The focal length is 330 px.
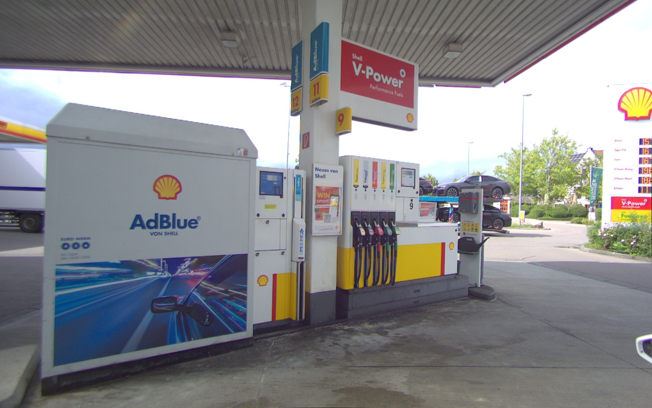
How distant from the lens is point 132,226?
3003mm

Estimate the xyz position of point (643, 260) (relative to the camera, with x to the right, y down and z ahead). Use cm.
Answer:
(1008, 168, 1070)

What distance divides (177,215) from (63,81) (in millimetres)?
1340

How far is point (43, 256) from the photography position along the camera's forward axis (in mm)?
2630

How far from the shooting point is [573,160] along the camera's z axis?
62022 mm

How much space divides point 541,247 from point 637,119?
7.04 meters

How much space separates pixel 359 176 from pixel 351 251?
38.5 inches

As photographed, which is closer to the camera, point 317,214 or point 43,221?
point 43,221

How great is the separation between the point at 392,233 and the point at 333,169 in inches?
50.9

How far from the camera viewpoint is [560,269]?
9043mm

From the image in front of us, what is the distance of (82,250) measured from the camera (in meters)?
2.78

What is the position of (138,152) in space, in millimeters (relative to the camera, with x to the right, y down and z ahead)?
(-1706, -467, 2996)

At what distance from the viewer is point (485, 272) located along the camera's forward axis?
8038 mm

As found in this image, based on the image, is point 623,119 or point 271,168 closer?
point 271,168

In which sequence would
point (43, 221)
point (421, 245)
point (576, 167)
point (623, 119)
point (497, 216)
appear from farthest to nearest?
point (576, 167) → point (497, 216) → point (623, 119) → point (421, 245) → point (43, 221)

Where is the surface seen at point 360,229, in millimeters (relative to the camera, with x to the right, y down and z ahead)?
(418, 289, 4392)

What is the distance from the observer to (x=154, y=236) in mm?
3100

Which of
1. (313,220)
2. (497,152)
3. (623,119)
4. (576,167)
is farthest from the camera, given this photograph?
(497,152)

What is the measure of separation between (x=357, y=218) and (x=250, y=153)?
172cm

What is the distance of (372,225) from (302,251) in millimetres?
1010

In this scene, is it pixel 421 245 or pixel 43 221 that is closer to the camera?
pixel 43 221

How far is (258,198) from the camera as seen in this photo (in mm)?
3809

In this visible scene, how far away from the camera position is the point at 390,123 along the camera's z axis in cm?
519
